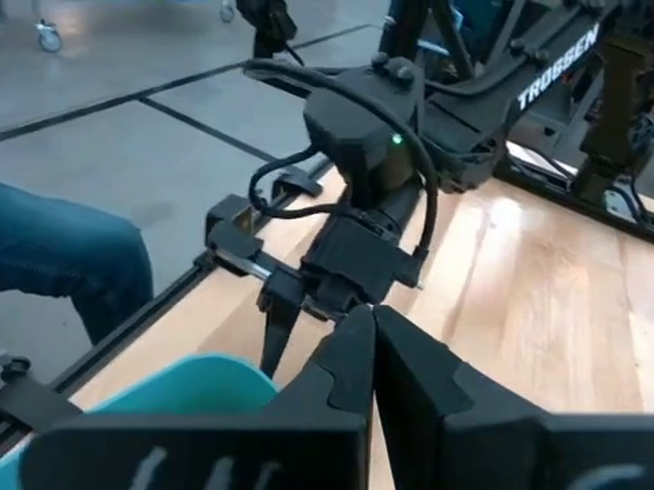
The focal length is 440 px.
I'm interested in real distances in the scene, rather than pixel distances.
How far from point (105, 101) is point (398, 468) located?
259.8cm

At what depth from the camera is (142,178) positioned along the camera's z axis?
183.0cm

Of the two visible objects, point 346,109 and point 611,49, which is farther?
point 611,49

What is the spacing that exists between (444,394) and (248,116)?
2606 millimetres

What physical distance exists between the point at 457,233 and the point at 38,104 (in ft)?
7.559

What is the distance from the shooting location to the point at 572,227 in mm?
649

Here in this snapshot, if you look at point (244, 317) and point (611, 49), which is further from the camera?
point (611, 49)

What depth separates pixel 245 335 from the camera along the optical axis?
0.376 m

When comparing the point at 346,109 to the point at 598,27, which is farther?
the point at 598,27

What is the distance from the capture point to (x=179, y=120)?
2282 mm

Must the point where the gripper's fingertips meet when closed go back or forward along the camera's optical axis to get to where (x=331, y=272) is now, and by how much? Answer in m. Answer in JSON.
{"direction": "forward", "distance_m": 0.171}

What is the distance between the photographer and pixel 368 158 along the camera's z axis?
268 millimetres

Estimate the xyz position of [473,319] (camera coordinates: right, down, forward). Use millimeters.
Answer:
(151, 77, 453)

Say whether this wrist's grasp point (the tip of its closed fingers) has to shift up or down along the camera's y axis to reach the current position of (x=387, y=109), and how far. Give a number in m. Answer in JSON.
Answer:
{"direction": "up", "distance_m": 0.099}

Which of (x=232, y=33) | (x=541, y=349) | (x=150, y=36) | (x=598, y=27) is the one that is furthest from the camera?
(x=232, y=33)

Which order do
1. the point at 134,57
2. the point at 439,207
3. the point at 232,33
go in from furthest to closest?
the point at 232,33 → the point at 134,57 → the point at 439,207

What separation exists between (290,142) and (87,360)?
7.029ft

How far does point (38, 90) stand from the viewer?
2.208m

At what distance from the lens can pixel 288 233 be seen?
1.621 feet

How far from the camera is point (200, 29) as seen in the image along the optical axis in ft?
11.461

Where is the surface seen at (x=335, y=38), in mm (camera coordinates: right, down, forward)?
(79, -1840, 3922)

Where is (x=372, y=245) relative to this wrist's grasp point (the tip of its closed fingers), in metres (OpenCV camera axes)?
(0.017, -0.019, 0.150)

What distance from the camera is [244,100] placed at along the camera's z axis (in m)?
2.668

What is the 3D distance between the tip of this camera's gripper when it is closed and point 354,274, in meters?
0.160

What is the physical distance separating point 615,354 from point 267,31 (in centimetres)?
70.3

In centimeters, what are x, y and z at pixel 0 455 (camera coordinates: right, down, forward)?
(-20.1, 13.0, 26.7)

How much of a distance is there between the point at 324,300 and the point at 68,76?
2714mm
